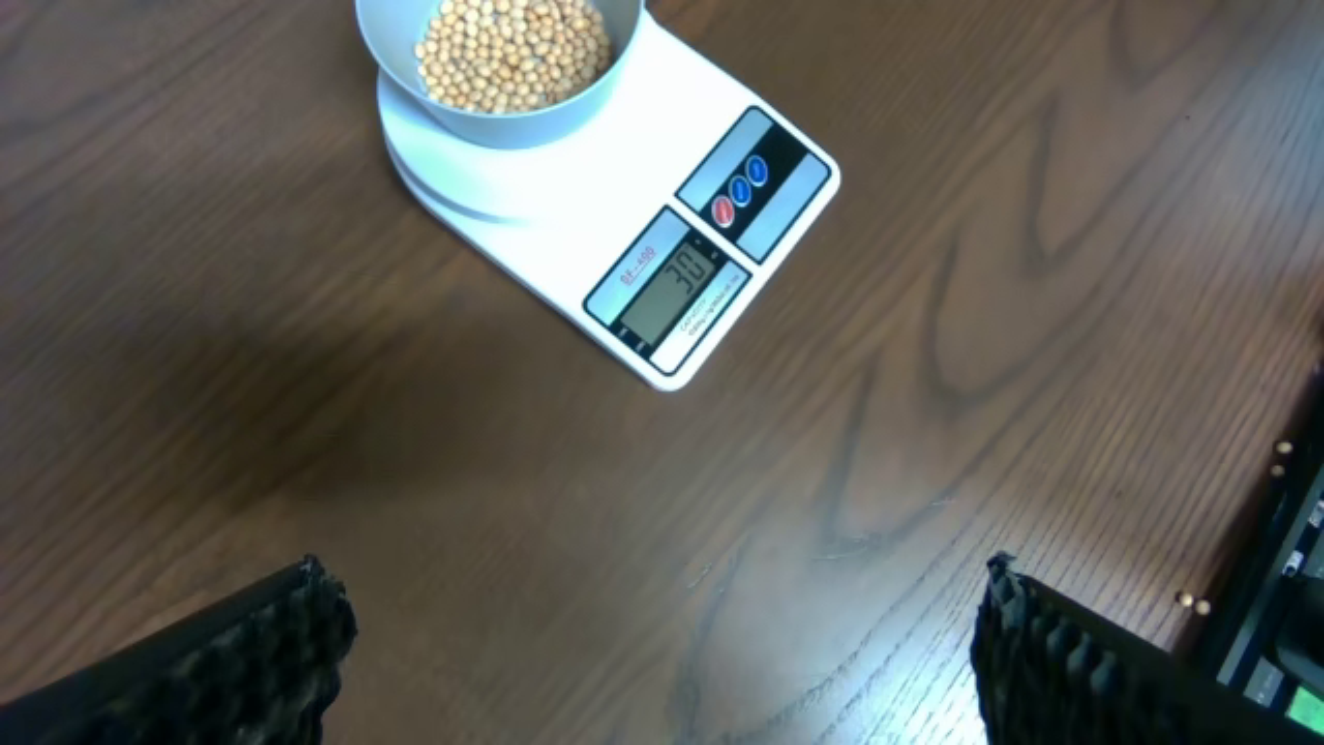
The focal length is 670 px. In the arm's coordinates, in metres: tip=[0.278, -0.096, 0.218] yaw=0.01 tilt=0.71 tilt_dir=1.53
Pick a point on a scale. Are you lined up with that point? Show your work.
Scale: pixel (642, 218)
Spot straight below the gripper: (640, 566)
Error right in the image ≈ -0.002 m
Error up in the image ≈ 0.165 m
Image right, in the arm's axes = (cos(yaw), sin(yaw)) = (cos(0.01), sin(0.01)) = (1.000, 0.010)
Image up, in the arm's axes = (-sin(yaw), cos(yaw)) = (-0.010, 1.000)
Move = error right · image right + error up · image up = -0.002 · (1.000, 0.010) + 0.165 · (-0.010, 1.000) = (-0.004, 0.165) m
Goal = tip + move = (0.278, -0.096) + (-0.004, 0.165) = (0.274, 0.069) m
Length of the move = √((-0.004)² + 0.165²) = 0.165 m
Lined up (within 0.02 m)? 0.165 ≥ 0.02, so no
